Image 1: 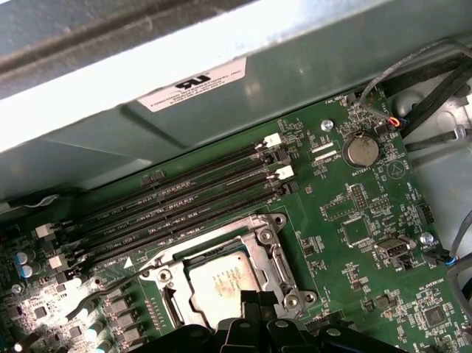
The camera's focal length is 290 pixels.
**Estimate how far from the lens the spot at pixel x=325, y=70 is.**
12.1 cm

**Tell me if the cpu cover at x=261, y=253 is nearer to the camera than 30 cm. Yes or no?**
yes

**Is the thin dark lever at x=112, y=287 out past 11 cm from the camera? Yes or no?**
yes

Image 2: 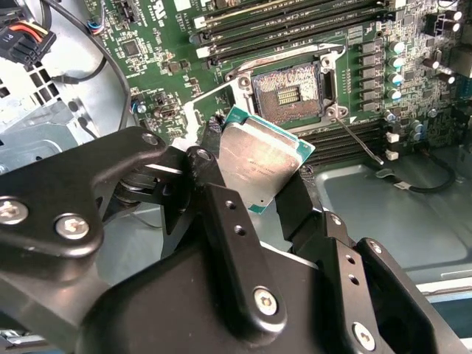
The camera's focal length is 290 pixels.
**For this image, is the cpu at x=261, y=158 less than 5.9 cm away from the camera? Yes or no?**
no

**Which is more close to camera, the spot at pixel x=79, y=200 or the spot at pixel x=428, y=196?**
the spot at pixel x=79, y=200

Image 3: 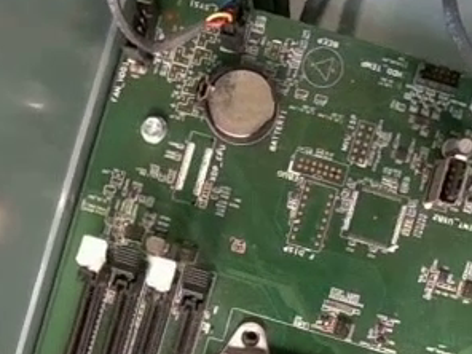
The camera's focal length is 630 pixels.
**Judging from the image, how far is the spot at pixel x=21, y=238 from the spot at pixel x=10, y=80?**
4.7 cm

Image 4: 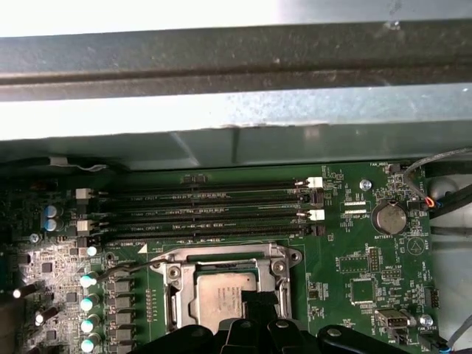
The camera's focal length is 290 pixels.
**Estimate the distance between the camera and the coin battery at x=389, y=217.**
19.5 cm

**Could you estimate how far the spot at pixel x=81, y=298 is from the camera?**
19.5 cm

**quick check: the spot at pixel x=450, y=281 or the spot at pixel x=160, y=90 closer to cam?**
the spot at pixel x=160, y=90

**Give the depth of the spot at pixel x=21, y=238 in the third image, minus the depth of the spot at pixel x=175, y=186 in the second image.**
5.5 cm

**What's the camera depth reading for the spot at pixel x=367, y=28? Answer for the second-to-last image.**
21.3 cm

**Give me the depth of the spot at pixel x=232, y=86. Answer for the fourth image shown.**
5.3 cm

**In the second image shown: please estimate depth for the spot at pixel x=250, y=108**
26.4 cm

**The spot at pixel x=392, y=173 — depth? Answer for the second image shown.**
28.2 cm

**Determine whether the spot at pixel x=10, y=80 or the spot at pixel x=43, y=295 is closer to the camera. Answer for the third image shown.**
the spot at pixel x=10, y=80

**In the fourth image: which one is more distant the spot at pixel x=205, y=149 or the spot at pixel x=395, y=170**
the spot at pixel x=395, y=170

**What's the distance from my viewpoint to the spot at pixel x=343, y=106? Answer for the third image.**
19.6 cm

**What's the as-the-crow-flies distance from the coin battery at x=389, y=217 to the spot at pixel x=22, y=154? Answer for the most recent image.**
21.6 cm

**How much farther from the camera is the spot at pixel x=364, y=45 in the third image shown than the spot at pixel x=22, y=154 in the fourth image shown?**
5.8 cm

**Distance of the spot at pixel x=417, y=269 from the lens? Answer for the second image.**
20.3 cm

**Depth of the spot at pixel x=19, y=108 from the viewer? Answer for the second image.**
22.1 cm

